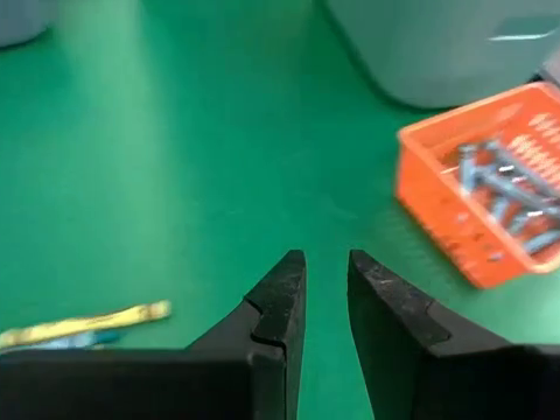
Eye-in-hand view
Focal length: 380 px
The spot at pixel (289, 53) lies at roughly 37.8 cm from the camera.
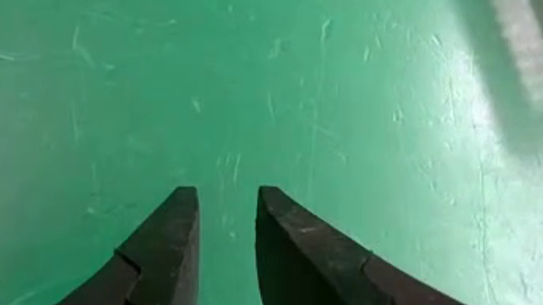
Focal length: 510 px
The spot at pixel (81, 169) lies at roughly 14.3 cm from the camera.
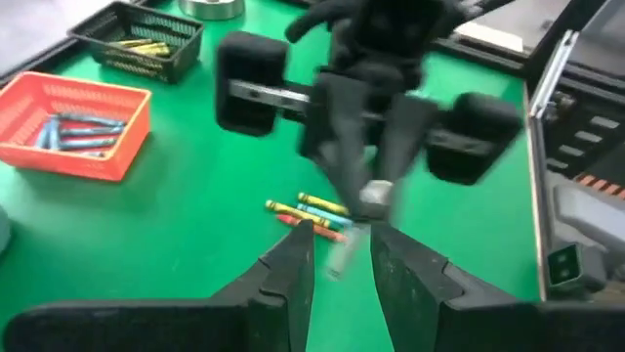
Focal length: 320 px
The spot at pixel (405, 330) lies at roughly 7.6 cm from the camera.
